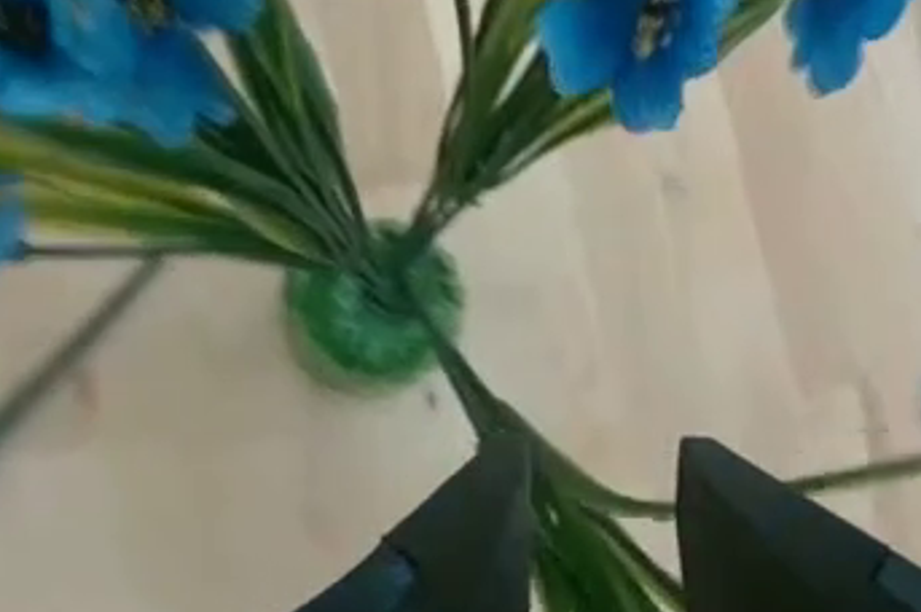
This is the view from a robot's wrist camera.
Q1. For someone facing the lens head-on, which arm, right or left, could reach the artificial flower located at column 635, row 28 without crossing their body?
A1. left

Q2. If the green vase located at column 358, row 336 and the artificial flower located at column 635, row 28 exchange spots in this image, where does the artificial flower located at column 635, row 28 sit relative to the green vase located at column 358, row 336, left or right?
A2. left

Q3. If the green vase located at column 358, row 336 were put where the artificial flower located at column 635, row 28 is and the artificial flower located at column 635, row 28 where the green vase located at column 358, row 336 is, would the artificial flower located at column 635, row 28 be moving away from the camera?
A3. yes

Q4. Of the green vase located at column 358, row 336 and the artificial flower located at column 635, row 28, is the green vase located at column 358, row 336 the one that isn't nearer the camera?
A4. yes

